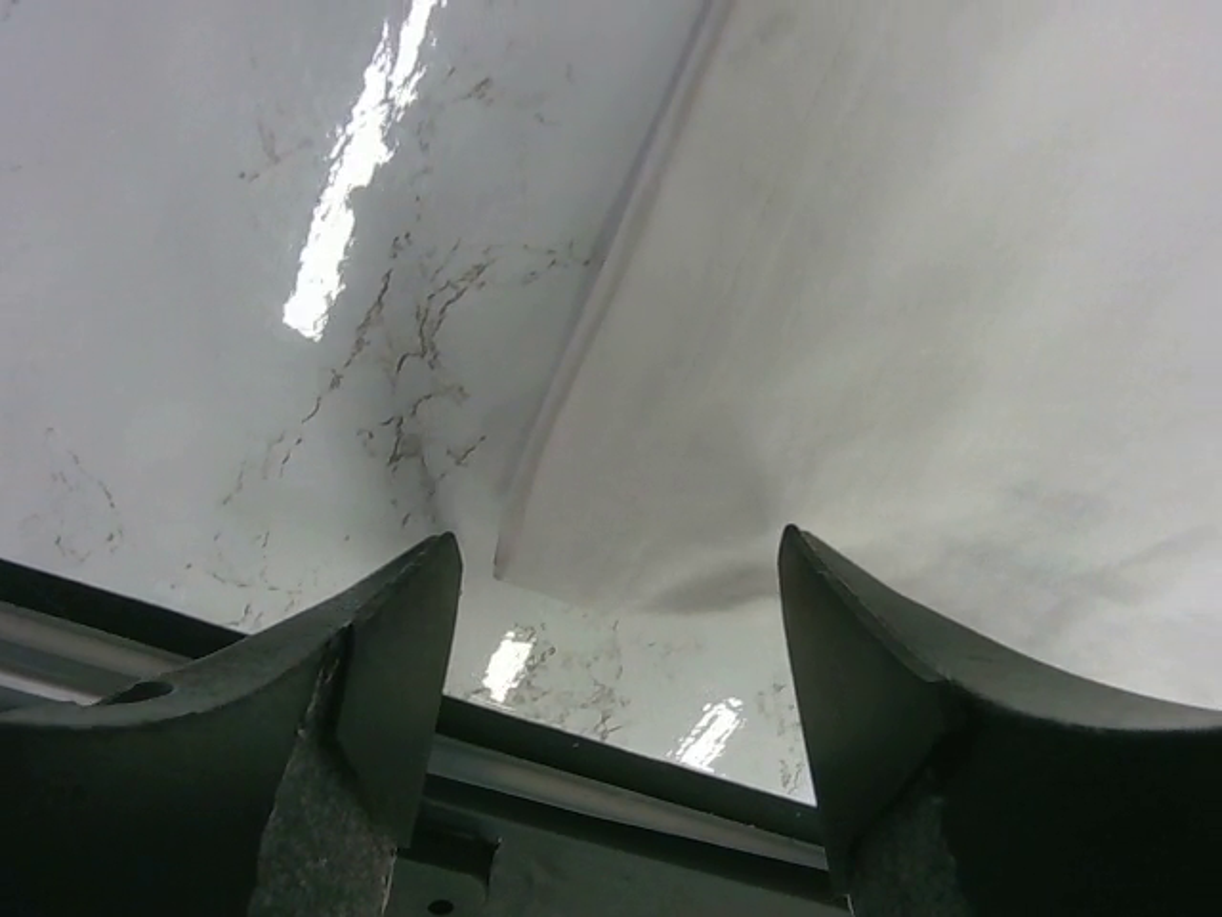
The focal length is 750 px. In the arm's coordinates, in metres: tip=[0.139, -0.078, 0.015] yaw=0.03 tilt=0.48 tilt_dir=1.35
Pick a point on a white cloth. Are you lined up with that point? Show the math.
White cloth: at (909, 323)
Going straight down, the gripper lands at: (607, 531)
Offset right in the picture ≈ 0.058 m
Offset up in the picture ≈ 0.043 m
Picture right, in the arm's axes = (cos(yaw), sin(yaw)) = (cos(0.03), sin(0.03)) = (1.000, 0.030)
Picture up, in the arm's axes = (-sin(yaw), cos(yaw)) = (-0.030, 1.000)
Move = offset right * picture right + offset up * picture up = 0.058 * (1.000, 0.030) + 0.043 * (-0.030, 1.000) = (0.057, 0.045) m
Goal = tip + move = (0.139, -0.078) + (0.057, 0.045) = (0.196, -0.033) m
Distance to move = sqrt(0.057^2 + 0.045^2) = 0.073 m
Lined up (within 0.02 m)? 0.073 >= 0.02, so no
